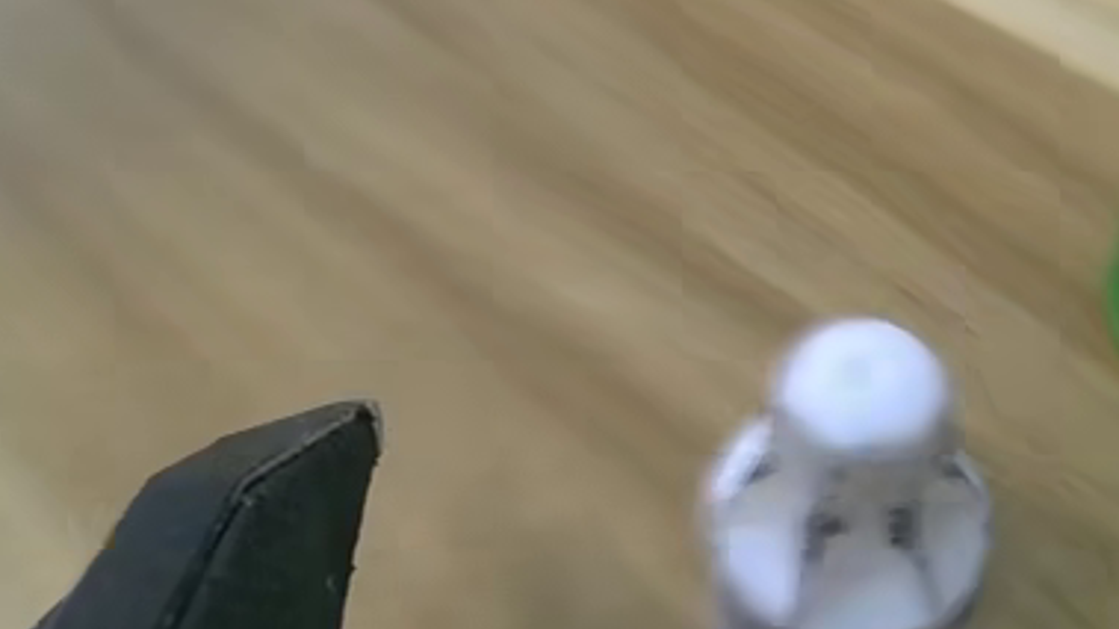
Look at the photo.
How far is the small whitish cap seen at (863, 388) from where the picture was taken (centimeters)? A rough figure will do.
10 centimeters.
